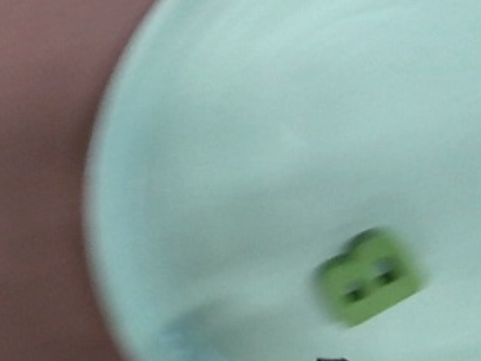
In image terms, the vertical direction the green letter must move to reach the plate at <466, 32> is up.
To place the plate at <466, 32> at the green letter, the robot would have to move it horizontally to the left in the image.
